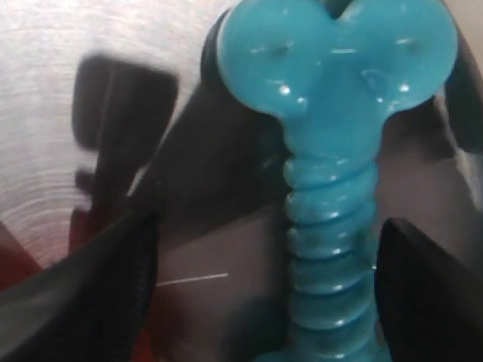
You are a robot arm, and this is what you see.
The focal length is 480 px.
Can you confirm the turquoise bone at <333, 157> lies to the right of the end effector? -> yep
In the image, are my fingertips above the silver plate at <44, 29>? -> nope
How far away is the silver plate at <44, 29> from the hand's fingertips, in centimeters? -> around 8.1 centimeters
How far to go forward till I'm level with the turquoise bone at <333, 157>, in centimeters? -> around 1.1 centimeters
